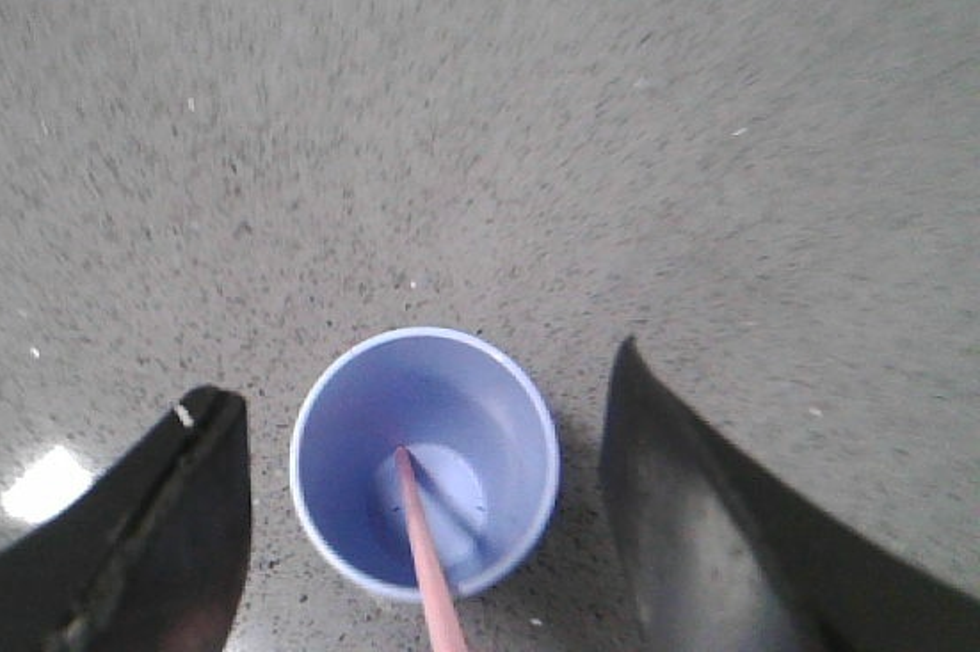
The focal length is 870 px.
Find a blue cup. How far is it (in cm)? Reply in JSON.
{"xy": [429, 389], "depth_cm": 30.6}
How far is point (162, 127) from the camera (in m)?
0.430
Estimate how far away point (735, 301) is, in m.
0.388
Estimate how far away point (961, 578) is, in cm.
33.8
